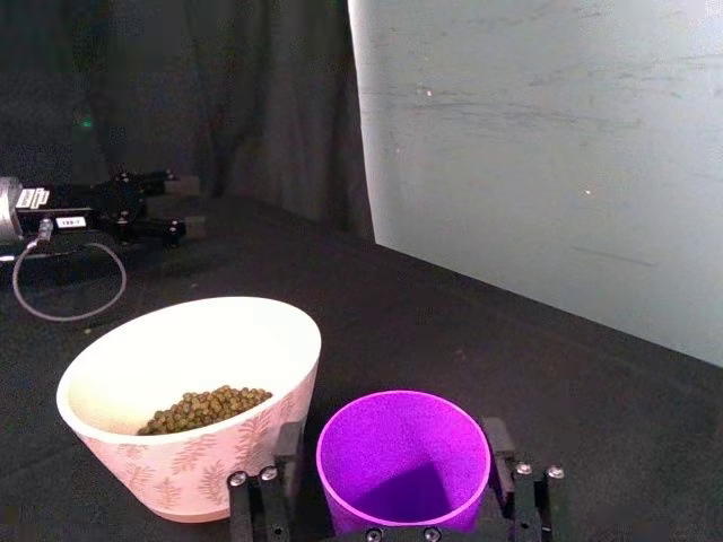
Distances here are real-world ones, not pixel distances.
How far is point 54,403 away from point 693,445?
17.21 inches

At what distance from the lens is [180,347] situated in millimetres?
289

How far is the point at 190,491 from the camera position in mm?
202

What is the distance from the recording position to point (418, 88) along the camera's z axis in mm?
846

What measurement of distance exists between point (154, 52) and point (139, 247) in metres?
0.380

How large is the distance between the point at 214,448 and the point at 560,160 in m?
0.656

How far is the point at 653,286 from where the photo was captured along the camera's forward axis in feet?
2.057

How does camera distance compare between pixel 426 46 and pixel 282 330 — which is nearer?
pixel 282 330

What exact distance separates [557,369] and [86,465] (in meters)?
0.331

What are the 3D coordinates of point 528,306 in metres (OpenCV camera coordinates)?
(0.158, 0.033, 0.420)

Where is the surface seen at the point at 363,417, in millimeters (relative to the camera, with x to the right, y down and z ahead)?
(1, 54, 164)

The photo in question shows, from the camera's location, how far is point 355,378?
354 millimetres

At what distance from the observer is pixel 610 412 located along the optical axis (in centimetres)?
29.8

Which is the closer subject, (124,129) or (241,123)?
(124,129)

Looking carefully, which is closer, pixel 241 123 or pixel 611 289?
pixel 611 289

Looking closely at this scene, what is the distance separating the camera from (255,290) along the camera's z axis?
0.496 m

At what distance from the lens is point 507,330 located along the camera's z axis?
15.34 inches

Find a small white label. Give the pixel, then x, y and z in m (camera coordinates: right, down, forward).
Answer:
(34,200), at (-0.285, -0.062, 0.384)
